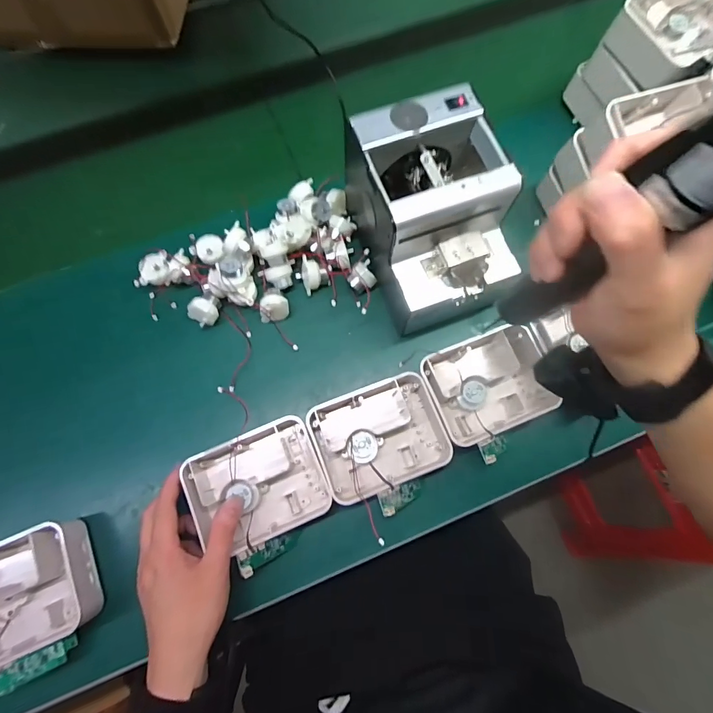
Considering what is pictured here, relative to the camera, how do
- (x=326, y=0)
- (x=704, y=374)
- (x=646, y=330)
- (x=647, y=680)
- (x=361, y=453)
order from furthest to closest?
(x=647, y=680), (x=326, y=0), (x=361, y=453), (x=704, y=374), (x=646, y=330)

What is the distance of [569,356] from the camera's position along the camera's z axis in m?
0.29

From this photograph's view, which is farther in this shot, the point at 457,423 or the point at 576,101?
the point at 576,101

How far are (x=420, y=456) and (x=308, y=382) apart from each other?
0.15m

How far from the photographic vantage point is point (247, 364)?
450 mm

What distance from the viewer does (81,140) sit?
1.971ft

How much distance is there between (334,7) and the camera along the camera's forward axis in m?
0.75

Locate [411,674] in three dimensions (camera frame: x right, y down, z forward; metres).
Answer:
(0.061, 0.352, 0.435)

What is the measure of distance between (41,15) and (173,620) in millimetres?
780

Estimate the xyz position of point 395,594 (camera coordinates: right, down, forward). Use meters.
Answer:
(0.046, 0.285, 0.472)

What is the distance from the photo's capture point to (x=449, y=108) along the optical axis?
0.37 metres

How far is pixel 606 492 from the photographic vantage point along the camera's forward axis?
0.89 meters

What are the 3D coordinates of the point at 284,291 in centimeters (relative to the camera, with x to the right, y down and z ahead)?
(-8.4, -7.7, 46.2)

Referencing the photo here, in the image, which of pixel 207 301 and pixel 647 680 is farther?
pixel 647 680

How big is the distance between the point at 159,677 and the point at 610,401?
0.40 m

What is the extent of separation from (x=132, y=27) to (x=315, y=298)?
486 millimetres

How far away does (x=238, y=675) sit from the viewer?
0.36 metres

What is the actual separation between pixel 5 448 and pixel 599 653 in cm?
132.4

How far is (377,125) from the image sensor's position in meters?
0.36

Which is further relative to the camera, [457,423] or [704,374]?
[457,423]

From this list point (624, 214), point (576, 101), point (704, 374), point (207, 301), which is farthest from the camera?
point (576, 101)

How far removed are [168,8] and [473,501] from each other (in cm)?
77.0

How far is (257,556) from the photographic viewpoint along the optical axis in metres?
0.37
